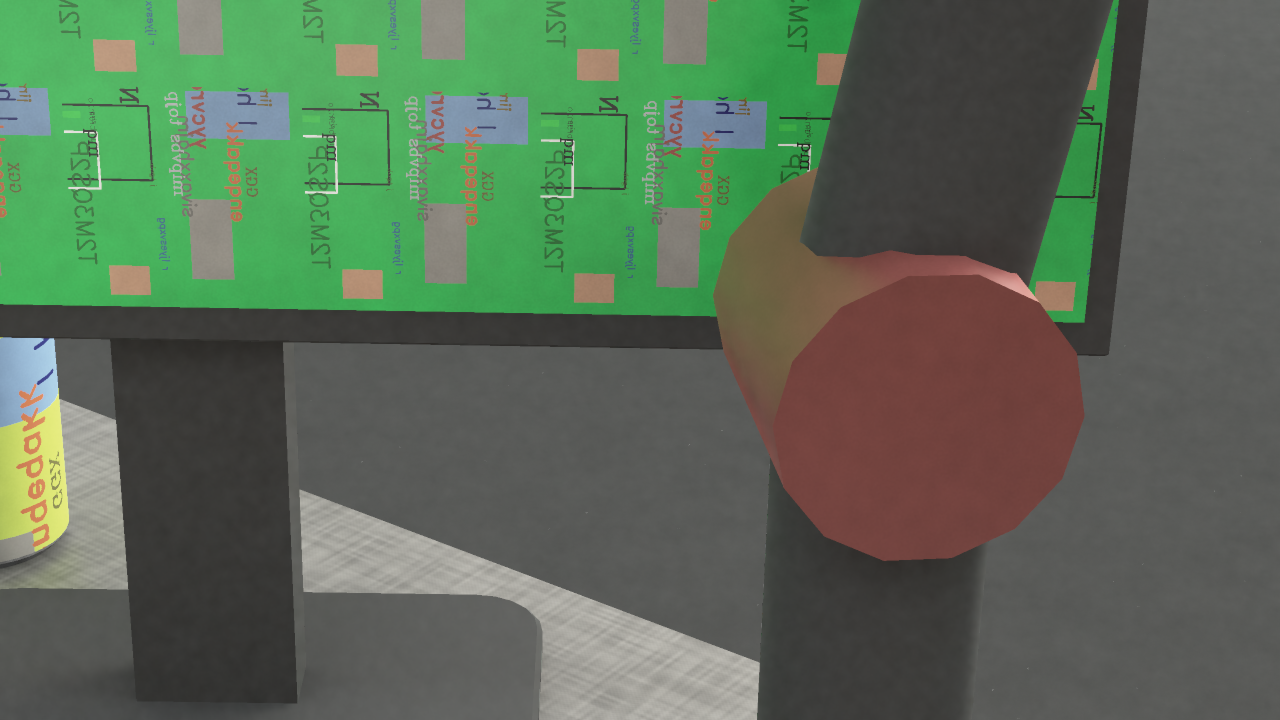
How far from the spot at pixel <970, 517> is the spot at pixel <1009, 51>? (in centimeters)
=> 11.8
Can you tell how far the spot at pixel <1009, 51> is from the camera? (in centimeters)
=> 55.7
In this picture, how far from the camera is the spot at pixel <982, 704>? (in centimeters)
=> 201.3
